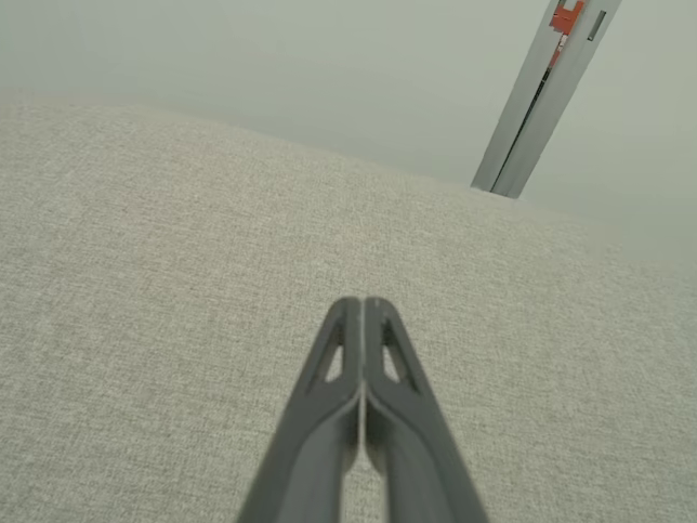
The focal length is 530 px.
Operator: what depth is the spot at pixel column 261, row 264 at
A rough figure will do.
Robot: ~28 centimeters.
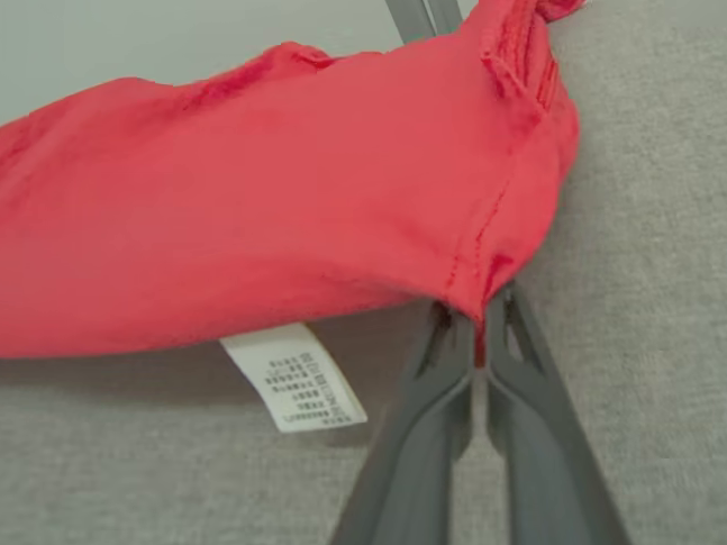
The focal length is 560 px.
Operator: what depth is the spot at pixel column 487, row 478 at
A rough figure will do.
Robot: ~13 centimeters.
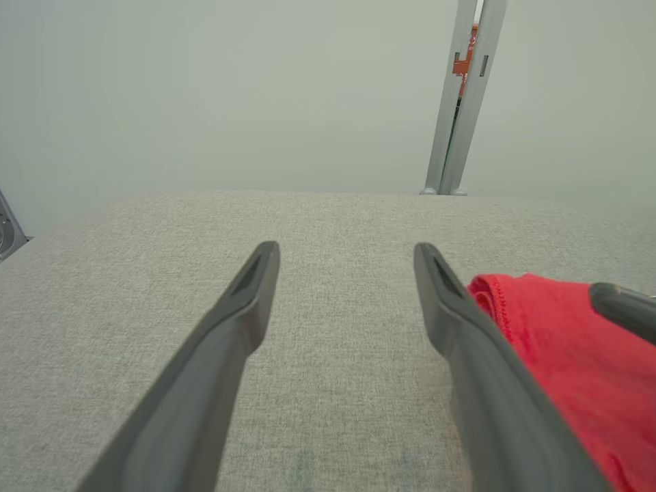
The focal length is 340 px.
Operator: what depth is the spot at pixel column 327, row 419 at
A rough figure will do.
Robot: ~18 centimeters.
